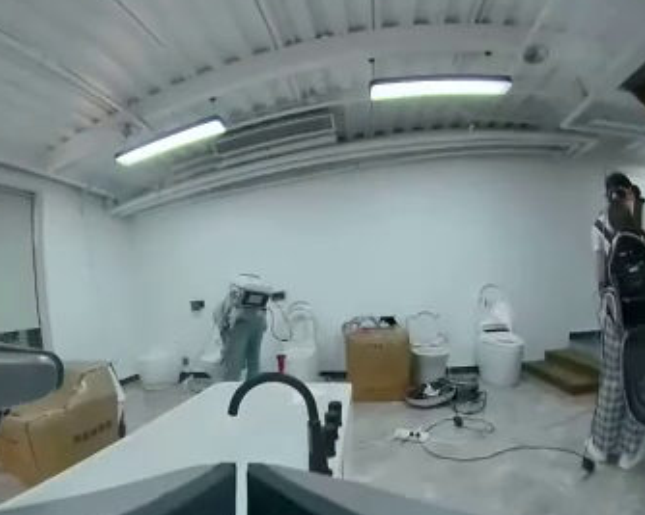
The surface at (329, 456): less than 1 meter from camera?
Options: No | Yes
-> Yes
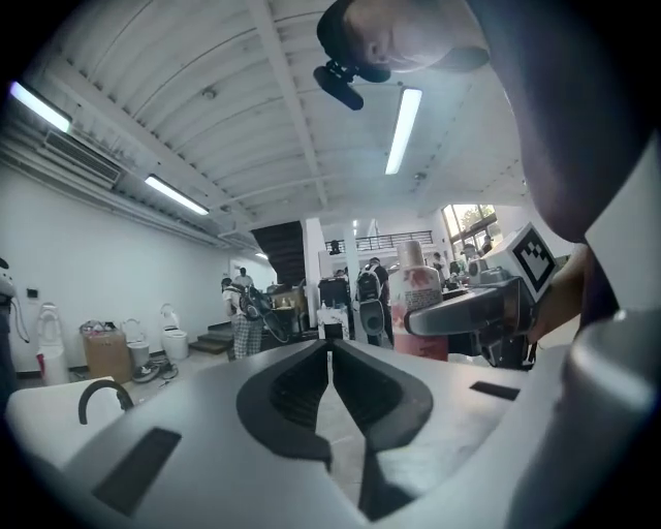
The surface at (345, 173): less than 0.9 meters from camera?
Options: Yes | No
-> No
